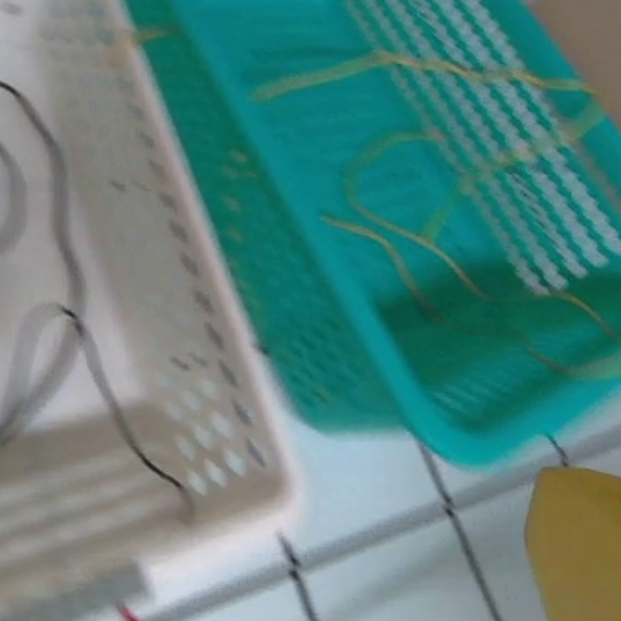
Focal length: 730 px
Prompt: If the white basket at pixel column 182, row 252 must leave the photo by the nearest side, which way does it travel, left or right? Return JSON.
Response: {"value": "left"}

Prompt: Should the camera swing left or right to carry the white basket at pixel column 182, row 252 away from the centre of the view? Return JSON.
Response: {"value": "right"}

